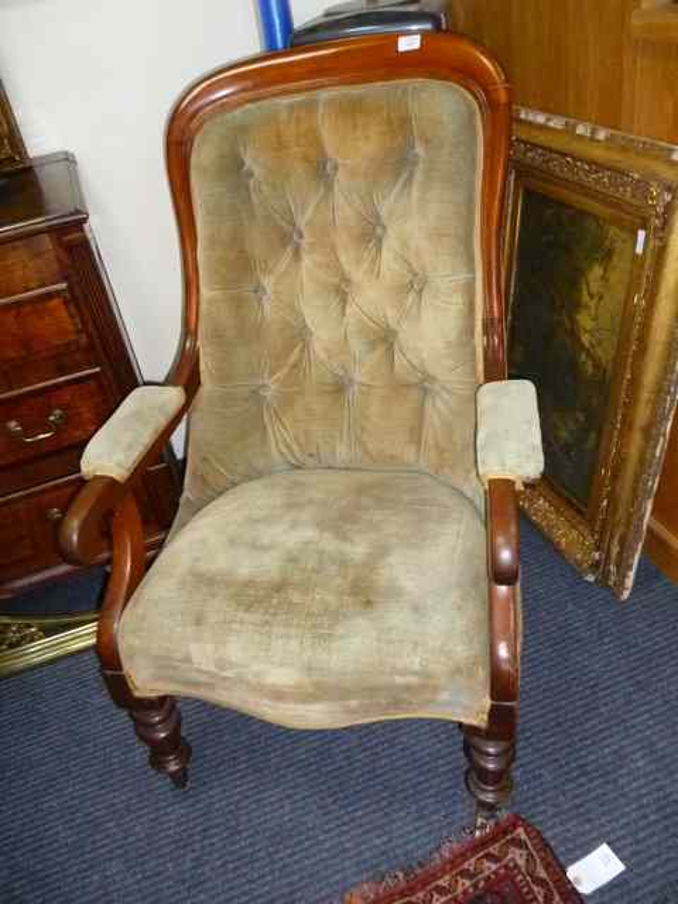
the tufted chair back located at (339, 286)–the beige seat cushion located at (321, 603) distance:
1.7 feet
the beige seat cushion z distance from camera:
4.4 feet
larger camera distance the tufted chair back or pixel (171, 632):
The tufted chair back
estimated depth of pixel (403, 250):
5.0 feet
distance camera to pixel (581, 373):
5.6 feet
